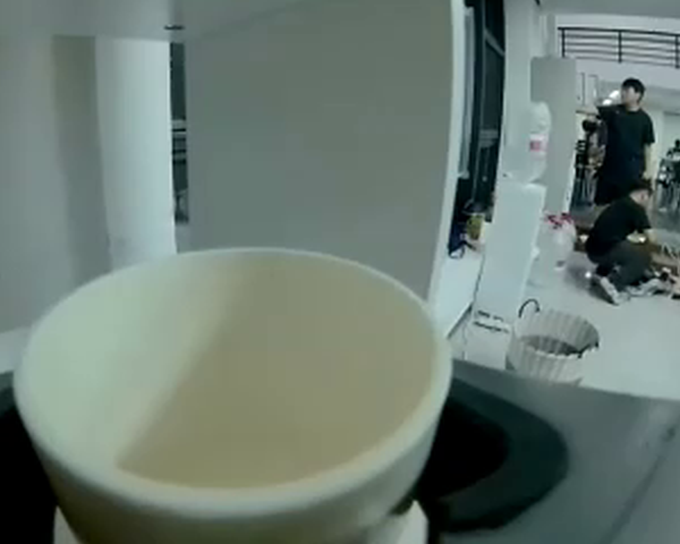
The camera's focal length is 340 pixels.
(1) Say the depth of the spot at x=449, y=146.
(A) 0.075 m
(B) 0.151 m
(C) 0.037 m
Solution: (B) 0.151 m
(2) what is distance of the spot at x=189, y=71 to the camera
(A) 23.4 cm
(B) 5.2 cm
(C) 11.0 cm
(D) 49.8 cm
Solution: (A) 23.4 cm
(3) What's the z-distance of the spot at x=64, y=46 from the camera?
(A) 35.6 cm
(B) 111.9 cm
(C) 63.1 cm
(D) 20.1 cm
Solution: (D) 20.1 cm
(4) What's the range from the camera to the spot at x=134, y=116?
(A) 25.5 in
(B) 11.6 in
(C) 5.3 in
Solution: (B) 11.6 in
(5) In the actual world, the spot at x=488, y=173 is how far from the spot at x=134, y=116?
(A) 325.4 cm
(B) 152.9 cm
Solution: (A) 325.4 cm
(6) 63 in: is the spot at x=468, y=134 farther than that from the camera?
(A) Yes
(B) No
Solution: (A) Yes
